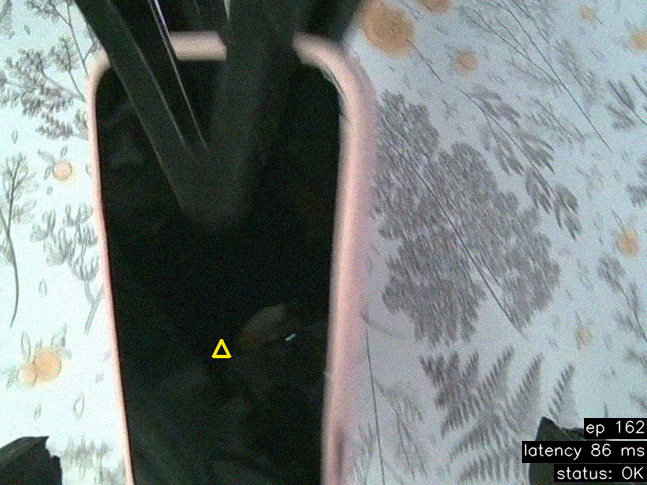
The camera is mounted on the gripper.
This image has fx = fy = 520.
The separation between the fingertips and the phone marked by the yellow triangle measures 4.7 cm.
